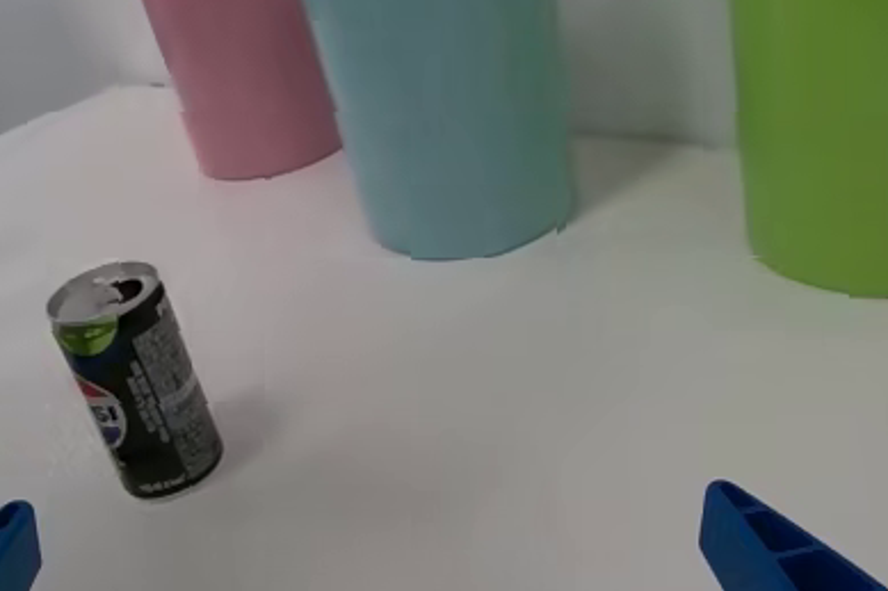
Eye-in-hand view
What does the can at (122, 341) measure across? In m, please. Around 0.048 m
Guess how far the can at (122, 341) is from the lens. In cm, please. Around 38.6 cm
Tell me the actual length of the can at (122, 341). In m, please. Around 0.112 m
